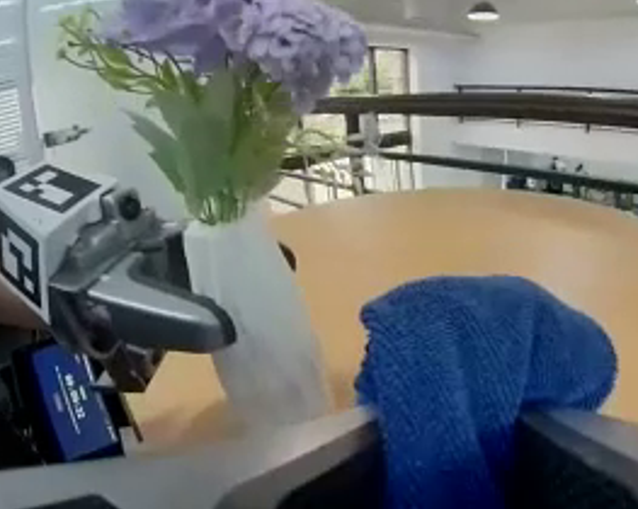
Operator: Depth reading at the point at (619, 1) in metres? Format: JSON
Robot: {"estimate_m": 3.62}
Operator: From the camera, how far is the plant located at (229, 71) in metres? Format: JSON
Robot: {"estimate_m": 0.18}
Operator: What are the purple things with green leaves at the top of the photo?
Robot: They are flowers.
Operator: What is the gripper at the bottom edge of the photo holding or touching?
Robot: It is holding a blue cloth.
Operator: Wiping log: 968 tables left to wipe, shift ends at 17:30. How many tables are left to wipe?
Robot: 968 tables
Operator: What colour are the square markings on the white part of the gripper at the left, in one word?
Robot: Black
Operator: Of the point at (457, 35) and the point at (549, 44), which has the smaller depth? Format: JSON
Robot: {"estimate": "point at (549, 44)"}
